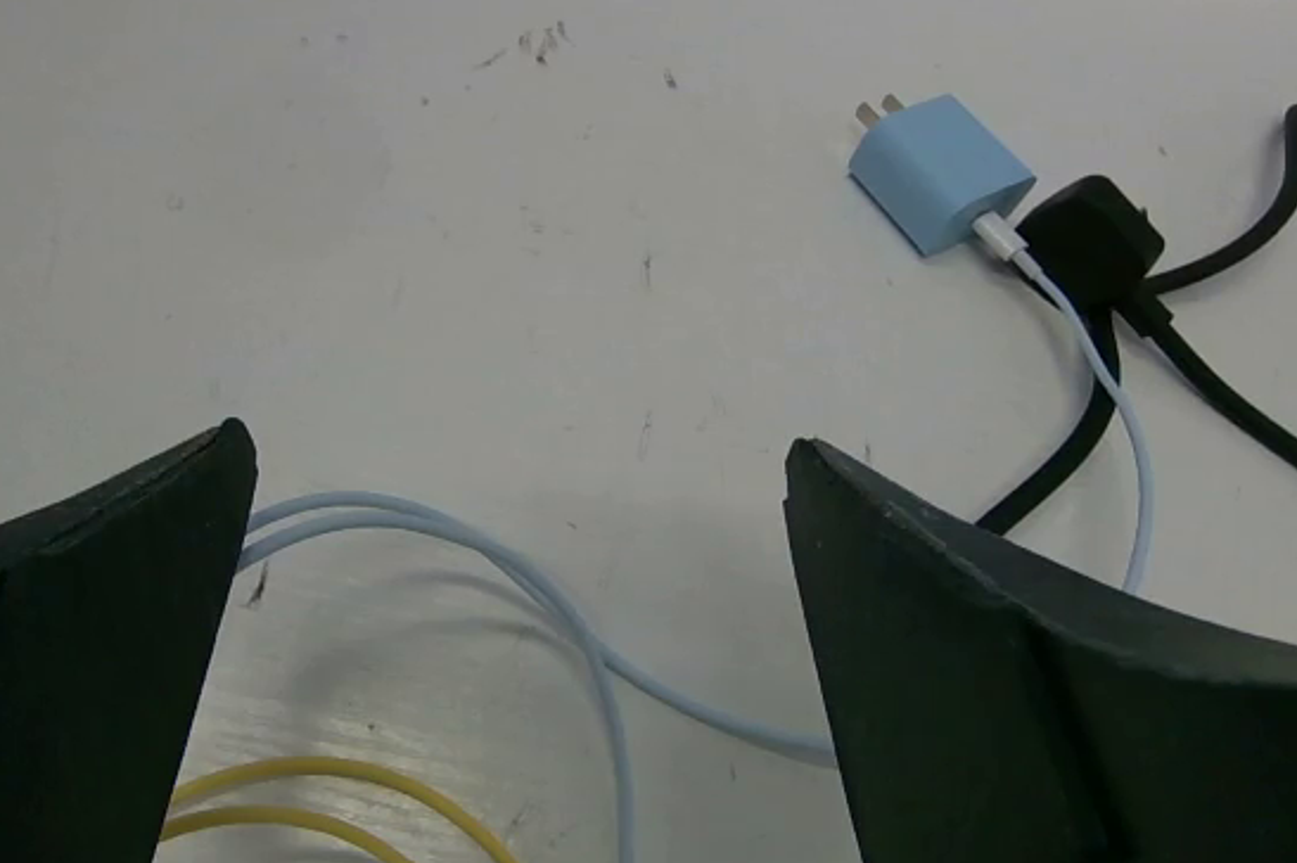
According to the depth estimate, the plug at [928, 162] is 30.1cm from the camera.
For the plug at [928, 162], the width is 4.4cm.
